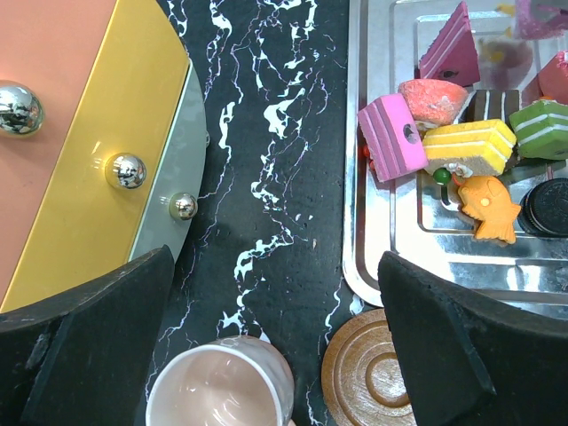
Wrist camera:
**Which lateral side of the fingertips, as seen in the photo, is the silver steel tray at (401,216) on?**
right

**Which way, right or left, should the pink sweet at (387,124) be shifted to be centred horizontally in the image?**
left

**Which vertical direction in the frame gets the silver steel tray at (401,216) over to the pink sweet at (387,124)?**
up

